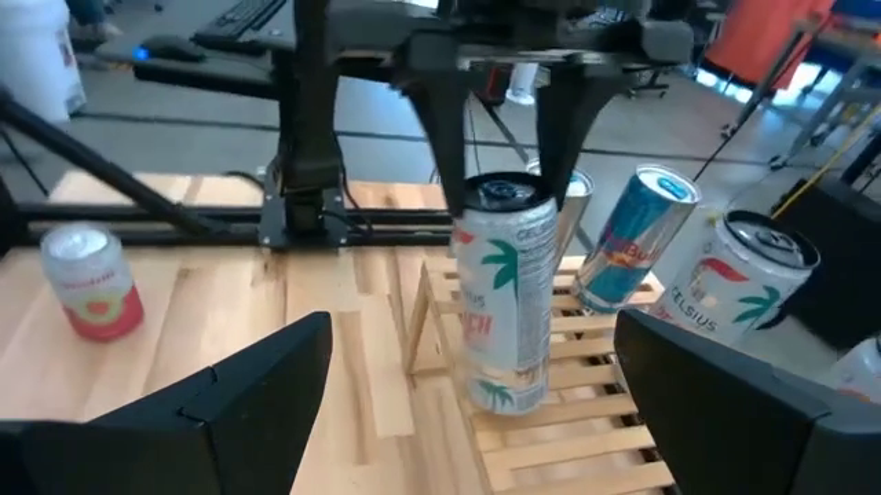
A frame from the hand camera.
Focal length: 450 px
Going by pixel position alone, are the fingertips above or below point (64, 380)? above
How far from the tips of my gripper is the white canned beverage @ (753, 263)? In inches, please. 9
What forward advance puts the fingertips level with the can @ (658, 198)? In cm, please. 24
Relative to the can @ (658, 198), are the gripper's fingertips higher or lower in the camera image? lower
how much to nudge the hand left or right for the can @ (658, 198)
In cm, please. right by 16
